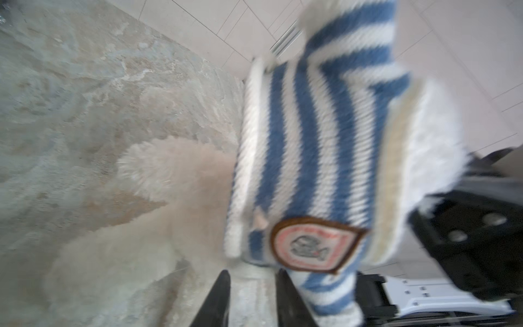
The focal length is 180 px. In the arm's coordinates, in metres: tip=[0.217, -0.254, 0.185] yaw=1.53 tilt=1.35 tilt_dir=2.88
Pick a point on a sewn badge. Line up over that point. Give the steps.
Sewn badge: pixel (327, 247)
Where the gripper would land: (250, 279)
Offset right in the picture ≈ 0.002 m
Offset up in the picture ≈ 0.002 m
Picture right, in the arm's axes = (cos(yaw), sin(yaw)) = (cos(1.53), sin(1.53)) = (0.041, 0.999)
Picture up, in the arm's axes = (-sin(yaw), cos(yaw)) = (-0.999, 0.041)
Move = offset right × picture right + offset up × picture up = 0.002 × (0.041, 0.999) + 0.002 × (-0.999, 0.041) = (-0.002, 0.002) m
Goal = tip + move = (0.217, -0.254) + (-0.002, 0.002) = (0.215, -0.252) m
Length of the move = √((-0.002)² + 0.002²) = 0.003 m
Lined up already (within 0.02 m)? 0.003 < 0.02, so yes
